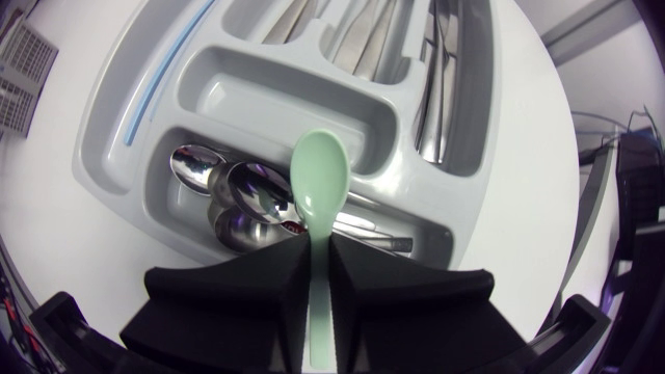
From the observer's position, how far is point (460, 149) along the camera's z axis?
0.146 meters

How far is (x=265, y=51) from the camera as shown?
0.376 ft

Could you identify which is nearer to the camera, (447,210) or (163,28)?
(447,210)

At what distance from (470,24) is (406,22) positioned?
8.0cm

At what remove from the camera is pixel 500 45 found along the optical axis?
131 mm

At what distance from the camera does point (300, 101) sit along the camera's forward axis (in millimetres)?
145

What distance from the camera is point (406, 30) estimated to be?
6.03 inches

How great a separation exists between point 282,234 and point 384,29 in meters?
0.181

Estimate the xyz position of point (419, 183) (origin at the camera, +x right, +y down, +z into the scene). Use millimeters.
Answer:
(52, 4, 120)

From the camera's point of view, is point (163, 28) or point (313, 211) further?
point (163, 28)

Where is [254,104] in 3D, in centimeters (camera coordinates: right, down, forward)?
(-4.5, -4.6, 14.5)

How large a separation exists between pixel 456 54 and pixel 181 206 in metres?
0.261

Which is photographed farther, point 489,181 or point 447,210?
point 489,181

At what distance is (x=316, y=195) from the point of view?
3.82 inches

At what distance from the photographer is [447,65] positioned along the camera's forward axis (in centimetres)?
17.1

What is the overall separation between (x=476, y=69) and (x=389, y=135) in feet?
0.365

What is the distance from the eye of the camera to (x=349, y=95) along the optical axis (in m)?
0.125

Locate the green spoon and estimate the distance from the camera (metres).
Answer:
(319,177), 0.098 metres
